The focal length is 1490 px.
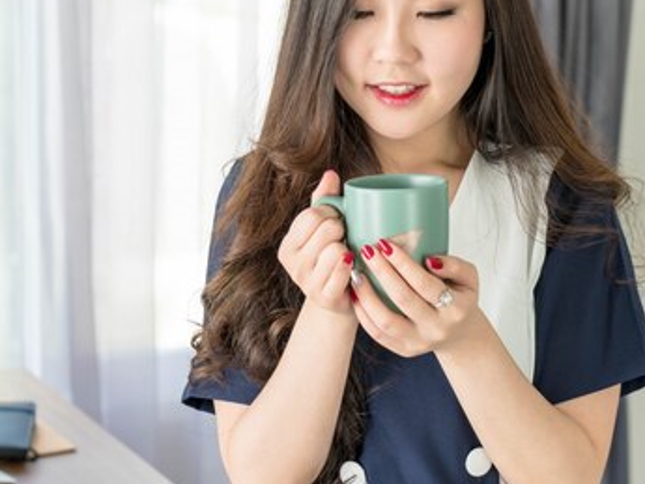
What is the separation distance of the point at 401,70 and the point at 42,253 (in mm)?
1317

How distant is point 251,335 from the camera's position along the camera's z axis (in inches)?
52.1

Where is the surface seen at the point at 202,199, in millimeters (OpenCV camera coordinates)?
(-208, -74, 2579)

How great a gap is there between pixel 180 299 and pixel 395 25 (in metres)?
1.42

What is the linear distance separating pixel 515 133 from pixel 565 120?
0.05 metres

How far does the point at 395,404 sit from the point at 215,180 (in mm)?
1331

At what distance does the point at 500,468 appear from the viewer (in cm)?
127

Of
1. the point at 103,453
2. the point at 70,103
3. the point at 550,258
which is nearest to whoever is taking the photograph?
the point at 550,258

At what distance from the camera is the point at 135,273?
2.52 metres

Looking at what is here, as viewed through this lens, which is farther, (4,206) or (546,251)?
(4,206)

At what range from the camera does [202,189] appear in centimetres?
257

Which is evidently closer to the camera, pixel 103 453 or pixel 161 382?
pixel 103 453

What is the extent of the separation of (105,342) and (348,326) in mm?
1381

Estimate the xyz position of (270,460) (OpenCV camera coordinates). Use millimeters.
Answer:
(-44, 184, 1258)

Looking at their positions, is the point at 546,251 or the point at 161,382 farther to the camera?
the point at 161,382

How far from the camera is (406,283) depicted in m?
1.12

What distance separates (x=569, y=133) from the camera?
4.47 feet

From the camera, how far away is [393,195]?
109 centimetres

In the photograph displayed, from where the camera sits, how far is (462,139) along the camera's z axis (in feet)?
4.57

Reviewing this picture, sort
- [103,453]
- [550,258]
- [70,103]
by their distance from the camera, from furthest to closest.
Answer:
[70,103], [103,453], [550,258]

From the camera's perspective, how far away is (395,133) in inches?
49.8

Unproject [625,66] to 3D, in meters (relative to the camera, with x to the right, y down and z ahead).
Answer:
(0.58, -0.34, 2.90)

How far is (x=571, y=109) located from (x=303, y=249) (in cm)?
41
